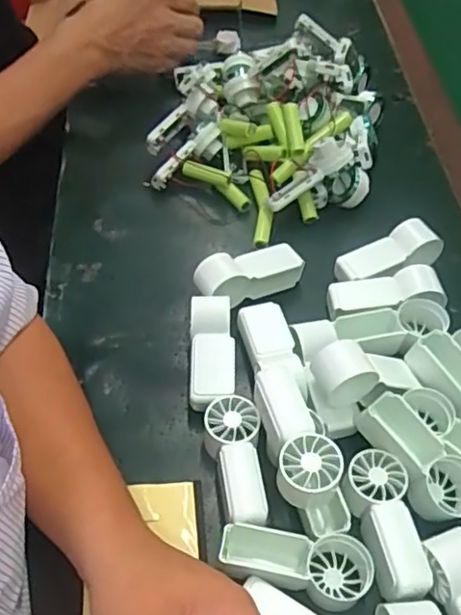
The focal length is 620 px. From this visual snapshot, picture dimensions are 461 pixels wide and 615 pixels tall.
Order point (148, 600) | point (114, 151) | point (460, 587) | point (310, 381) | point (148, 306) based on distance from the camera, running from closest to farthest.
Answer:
point (148, 600) → point (460, 587) → point (310, 381) → point (148, 306) → point (114, 151)

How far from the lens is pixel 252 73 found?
24.70 inches

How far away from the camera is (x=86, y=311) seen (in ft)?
1.750

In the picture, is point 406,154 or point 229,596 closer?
point 229,596

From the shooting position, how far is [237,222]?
23.79 inches

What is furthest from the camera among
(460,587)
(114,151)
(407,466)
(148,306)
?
(114,151)

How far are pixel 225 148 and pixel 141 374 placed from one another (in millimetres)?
272

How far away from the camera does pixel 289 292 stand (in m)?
0.546

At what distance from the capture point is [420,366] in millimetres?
476

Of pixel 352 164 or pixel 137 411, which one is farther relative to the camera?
pixel 352 164

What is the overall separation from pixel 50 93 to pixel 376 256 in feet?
1.249

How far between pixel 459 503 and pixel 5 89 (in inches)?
20.83

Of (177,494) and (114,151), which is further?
(114,151)

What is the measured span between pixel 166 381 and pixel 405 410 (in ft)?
0.599

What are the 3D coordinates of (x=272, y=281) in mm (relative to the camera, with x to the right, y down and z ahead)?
(35, -21, 524)

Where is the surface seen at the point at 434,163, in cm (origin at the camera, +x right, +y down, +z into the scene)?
(21.9, -15.4, 68.2)

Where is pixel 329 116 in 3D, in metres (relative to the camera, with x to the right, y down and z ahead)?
(0.096, -0.186, 0.619)

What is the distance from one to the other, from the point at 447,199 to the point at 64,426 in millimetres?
442

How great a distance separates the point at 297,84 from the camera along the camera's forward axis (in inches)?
24.62

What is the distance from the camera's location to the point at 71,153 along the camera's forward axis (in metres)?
0.670

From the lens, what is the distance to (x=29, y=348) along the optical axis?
41.6 cm

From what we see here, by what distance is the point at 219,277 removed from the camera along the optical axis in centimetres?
51.3

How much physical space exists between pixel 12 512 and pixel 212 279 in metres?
0.246
